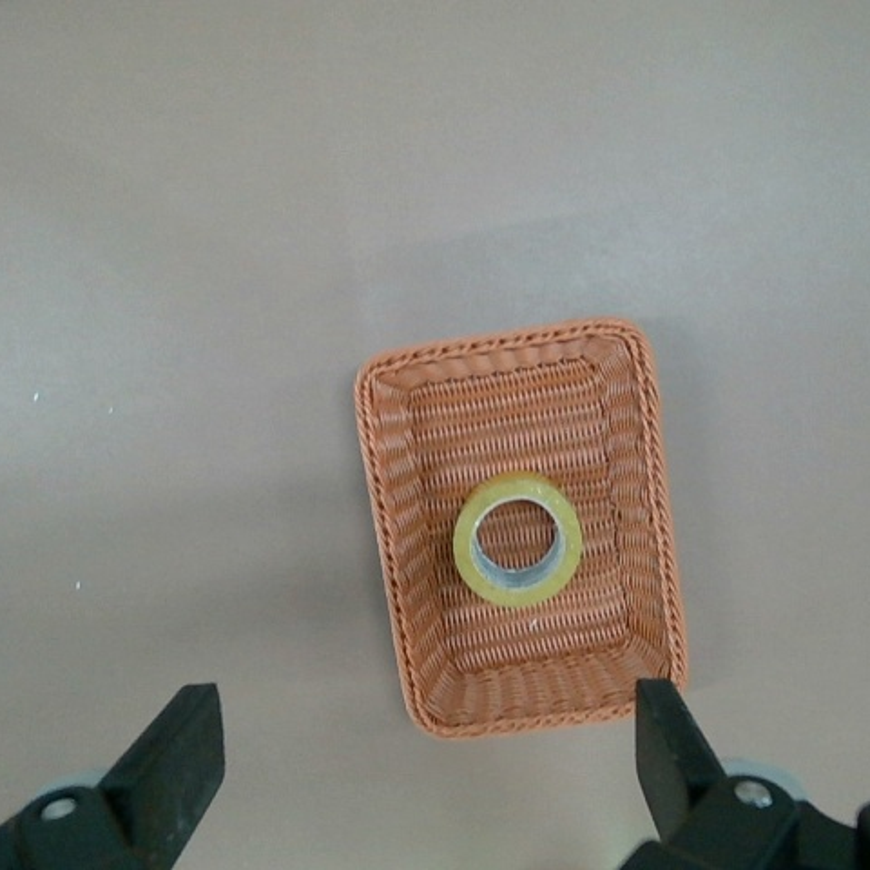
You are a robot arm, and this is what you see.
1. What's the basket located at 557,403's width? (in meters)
around 0.241 meters
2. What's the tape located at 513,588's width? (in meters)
around 0.109 meters
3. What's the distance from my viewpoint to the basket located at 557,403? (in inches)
around 24.6 inches
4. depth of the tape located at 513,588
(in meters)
around 0.614 meters
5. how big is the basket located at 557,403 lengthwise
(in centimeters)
around 33.9 centimeters
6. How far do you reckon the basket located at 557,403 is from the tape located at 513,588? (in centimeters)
around 16.7 centimeters
